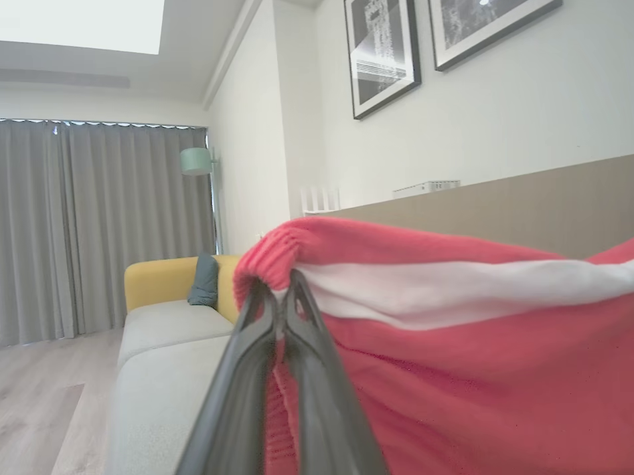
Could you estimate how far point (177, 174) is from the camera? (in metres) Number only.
3.47
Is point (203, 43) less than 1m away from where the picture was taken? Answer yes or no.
no
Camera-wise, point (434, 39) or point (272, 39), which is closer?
point (434, 39)
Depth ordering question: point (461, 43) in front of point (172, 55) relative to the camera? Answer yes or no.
yes
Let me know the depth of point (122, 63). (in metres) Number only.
2.69
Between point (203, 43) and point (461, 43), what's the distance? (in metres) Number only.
2.21
